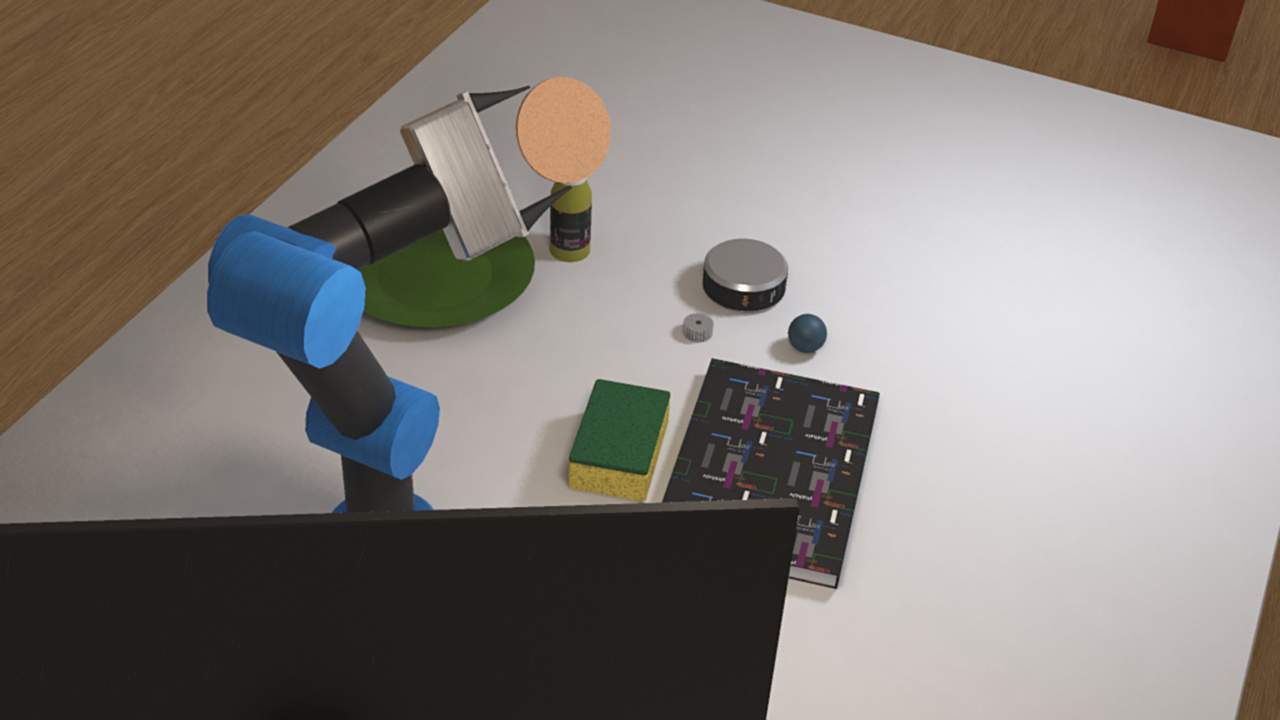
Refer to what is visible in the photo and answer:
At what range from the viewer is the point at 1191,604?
139.4cm

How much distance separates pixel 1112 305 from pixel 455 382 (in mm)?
676

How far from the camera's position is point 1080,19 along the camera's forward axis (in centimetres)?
400.6

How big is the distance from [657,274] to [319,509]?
1.490 ft

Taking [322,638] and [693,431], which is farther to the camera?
[693,431]

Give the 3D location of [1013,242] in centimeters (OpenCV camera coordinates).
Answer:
(39.9, -12.6, 176.8)

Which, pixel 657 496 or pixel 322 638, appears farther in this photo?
pixel 657 496

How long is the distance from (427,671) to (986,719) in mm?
566

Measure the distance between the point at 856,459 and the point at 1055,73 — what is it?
2.56 metres

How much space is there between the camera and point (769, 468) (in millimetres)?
1468

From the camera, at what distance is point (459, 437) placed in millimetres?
1504

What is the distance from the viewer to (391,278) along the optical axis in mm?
1666

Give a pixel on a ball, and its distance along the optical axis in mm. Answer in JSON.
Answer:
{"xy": [807, 333], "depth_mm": 1589}

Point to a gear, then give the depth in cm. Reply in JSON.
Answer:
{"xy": [698, 327], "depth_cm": 161.6}

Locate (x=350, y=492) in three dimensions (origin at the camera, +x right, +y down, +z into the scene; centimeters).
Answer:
(-23.1, 10.6, 132.0)

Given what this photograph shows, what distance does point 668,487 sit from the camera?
4.741 ft

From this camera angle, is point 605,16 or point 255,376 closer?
point 255,376

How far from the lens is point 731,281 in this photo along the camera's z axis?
64.50 inches

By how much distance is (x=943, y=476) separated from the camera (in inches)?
58.88
